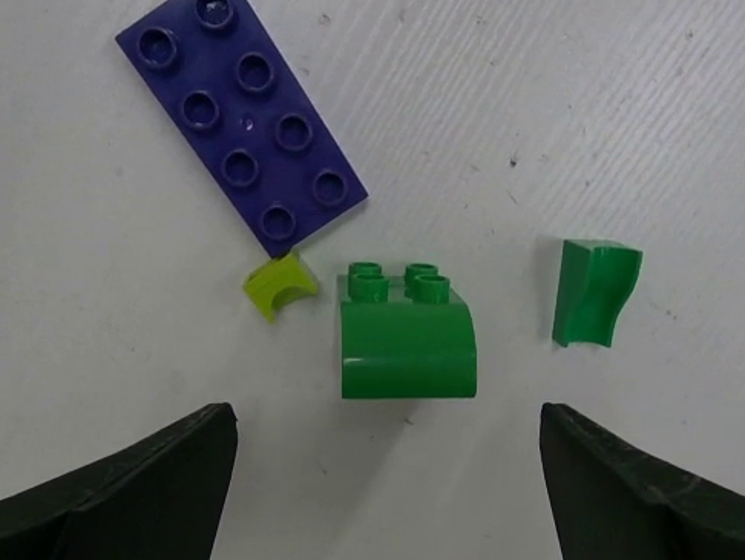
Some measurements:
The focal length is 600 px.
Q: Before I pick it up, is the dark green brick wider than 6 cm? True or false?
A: False
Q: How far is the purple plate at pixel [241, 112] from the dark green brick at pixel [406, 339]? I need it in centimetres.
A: It comes to 7.1 cm.
